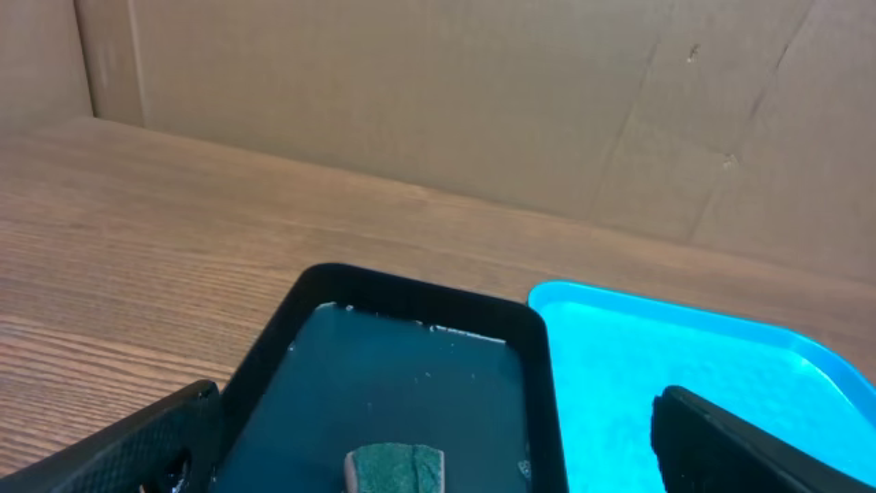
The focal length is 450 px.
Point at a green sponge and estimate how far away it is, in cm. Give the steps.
Position in the image: (388, 467)
Edges: (344, 468), (444, 468)
Size in pixels = 444 - 344 = 100 px
True size ~ 5.1 cm
Distance = focal length * true size / size in pixels = 450 * 5.1 / 100 = 22.9 cm
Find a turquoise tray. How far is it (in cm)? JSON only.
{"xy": [637, 344], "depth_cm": 39.8}
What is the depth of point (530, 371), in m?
0.330
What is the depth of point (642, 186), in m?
0.587
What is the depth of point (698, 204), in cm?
58.9
